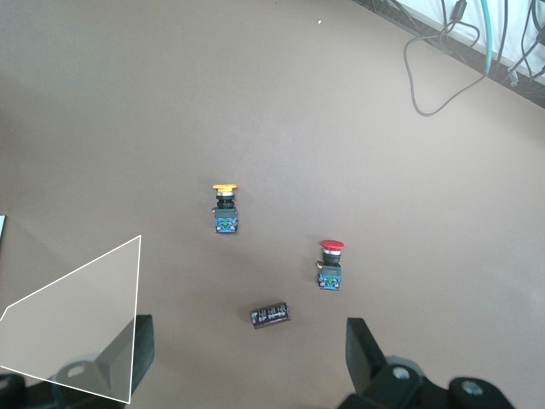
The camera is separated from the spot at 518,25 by 54.3 centimetres.
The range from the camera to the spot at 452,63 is 55.1 centimetres.
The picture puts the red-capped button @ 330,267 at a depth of 53.5 centimetres.
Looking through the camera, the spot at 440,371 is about 56.9 centimetres away.
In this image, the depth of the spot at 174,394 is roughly 57.3 centimetres.
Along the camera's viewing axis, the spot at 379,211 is 56.1 centimetres out.
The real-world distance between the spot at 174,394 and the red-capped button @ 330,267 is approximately 35.6 centimetres.
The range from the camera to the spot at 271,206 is 56.2 centimetres.
